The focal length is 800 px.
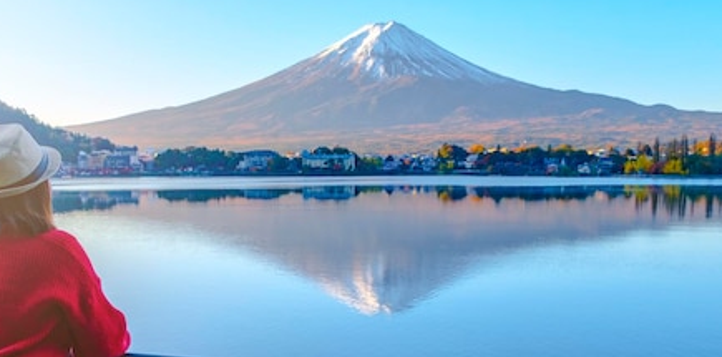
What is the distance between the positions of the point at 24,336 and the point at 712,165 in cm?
8343

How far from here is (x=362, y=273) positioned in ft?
49.7

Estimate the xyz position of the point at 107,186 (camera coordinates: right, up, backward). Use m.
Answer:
(-18.55, -0.61, -57.68)

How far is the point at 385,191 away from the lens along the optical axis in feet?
161

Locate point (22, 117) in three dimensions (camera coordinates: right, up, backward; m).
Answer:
(-31.58, 5.73, -73.47)

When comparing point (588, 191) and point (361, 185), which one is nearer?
point (588, 191)

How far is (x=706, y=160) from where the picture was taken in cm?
7891

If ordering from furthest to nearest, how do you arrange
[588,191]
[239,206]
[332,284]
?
[588,191], [239,206], [332,284]

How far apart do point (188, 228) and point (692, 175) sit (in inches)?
2585

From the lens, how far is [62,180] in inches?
2967

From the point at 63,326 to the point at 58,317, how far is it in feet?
0.09

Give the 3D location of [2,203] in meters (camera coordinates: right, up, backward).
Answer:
(-0.67, -0.05, -1.46)

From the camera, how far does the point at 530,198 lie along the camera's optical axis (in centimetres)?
4063

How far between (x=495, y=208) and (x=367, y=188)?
71.9 ft

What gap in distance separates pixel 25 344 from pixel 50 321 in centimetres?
6

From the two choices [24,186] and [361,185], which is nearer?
[24,186]

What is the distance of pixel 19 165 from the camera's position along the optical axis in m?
1.47

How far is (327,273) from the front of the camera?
49.8 feet

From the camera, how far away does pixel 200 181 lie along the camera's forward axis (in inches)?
2764

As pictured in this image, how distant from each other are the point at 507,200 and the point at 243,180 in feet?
125

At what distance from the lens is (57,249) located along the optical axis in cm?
143

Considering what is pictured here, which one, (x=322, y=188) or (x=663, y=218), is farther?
(x=322, y=188)

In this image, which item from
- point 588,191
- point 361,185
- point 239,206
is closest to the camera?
point 239,206
